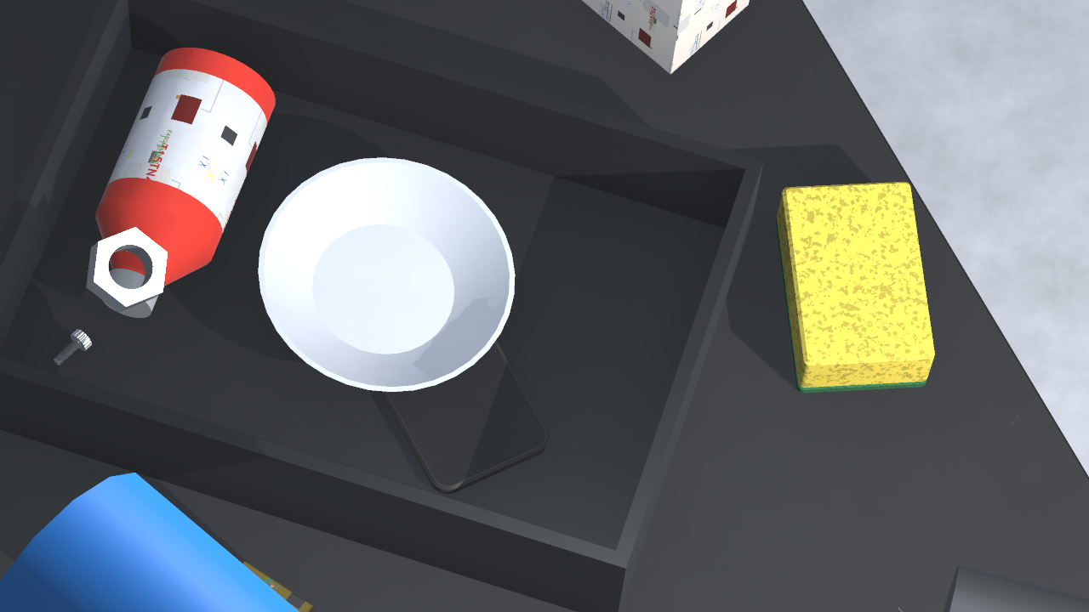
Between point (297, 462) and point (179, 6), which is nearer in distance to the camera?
point (297, 462)

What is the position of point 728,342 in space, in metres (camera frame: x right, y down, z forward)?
(0.103, 0.021, 2.215)

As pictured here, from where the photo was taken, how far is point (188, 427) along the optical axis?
209.0 cm

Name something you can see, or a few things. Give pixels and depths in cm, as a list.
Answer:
- bottle [185, 162]: 216.8 cm
- plate [386, 274]: 220.1 cm

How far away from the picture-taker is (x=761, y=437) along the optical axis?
2189 millimetres

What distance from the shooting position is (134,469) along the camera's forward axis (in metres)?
2.156

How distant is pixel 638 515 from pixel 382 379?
173mm

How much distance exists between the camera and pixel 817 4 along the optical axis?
3.280 metres

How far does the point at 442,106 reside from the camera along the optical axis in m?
2.226

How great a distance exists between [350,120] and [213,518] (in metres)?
0.261

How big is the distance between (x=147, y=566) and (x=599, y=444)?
0.797m

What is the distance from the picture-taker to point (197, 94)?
2187 mm

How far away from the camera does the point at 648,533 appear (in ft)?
7.083

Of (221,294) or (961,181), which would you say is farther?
(961,181)

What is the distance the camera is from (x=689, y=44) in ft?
7.491

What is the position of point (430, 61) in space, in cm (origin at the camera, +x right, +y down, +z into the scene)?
(-6.4, -13.7, 220.2)

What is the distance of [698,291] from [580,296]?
0.067 meters

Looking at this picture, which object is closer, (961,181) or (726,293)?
(726,293)
